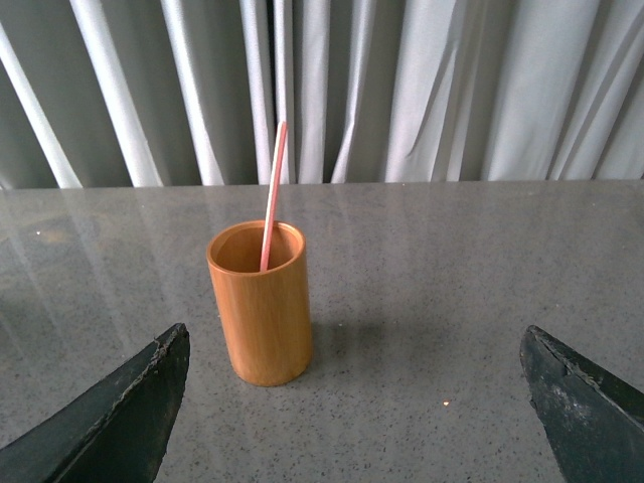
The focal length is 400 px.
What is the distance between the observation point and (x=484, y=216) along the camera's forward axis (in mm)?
611

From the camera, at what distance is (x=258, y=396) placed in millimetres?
355

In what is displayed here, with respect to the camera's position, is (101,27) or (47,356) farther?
(101,27)

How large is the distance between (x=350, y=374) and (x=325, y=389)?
0.094ft

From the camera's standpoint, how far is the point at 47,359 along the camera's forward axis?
39.5cm

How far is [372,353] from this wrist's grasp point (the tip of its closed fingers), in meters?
0.309

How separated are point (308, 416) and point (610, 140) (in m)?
0.680

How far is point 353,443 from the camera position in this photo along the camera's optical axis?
12.53 inches

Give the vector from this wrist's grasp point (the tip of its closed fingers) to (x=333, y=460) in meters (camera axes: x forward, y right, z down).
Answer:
(0.207, 0.001, 0.143)

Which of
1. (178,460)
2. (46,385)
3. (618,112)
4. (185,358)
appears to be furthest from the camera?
(618,112)

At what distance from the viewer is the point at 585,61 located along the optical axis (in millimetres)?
587

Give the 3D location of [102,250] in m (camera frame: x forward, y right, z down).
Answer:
(0.558, -0.308, 0.006)

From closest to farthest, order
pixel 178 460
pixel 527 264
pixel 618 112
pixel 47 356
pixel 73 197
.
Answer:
pixel 178 460 < pixel 47 356 < pixel 527 264 < pixel 618 112 < pixel 73 197

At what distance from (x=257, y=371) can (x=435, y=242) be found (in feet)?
1.041

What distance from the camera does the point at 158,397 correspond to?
0.271 ft

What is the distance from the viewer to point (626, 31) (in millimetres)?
551

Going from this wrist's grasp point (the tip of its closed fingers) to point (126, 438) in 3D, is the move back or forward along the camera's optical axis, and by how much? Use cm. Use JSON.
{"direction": "back", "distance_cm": 2.8}

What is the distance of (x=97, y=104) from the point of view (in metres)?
0.679

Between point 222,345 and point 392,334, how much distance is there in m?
0.174

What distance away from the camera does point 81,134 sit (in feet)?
2.287

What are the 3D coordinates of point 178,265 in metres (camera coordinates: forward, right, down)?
(0.525, -0.188, 0.025)

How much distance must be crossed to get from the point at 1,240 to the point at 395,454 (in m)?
0.618

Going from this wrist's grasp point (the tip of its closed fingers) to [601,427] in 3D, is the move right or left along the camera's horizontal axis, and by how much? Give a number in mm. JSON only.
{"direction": "right", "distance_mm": 45}

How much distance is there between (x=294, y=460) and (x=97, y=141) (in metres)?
0.662

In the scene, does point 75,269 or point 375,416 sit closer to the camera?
point 375,416

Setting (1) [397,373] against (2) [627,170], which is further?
(2) [627,170]

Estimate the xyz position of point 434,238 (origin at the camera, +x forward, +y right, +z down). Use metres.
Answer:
(0.561, 0.157, -0.010)
